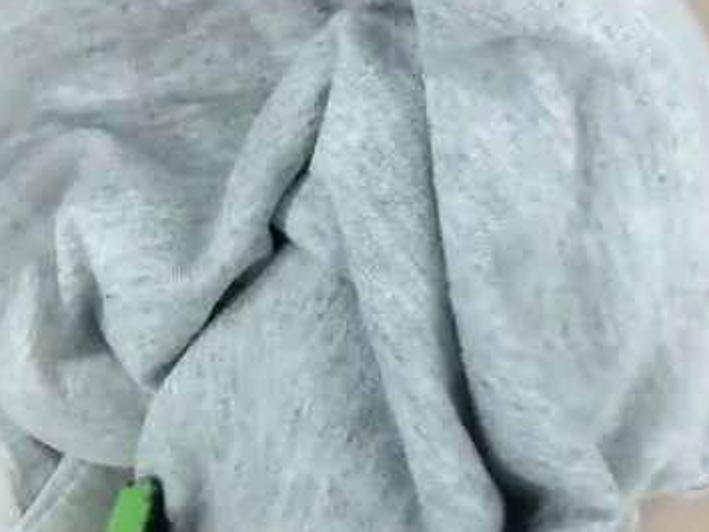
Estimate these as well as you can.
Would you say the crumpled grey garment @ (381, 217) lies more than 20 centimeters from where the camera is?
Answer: nope
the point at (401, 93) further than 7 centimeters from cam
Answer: yep
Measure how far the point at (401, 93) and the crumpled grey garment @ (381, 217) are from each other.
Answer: About 1.9 centimeters.
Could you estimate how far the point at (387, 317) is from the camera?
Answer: Around 10.1 centimeters.
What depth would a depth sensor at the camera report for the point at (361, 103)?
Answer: 10.4 centimeters or so.
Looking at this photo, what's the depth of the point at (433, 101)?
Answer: I'd estimate 9.8 centimeters.
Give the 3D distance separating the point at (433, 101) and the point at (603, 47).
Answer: Approximately 2.5 centimeters.
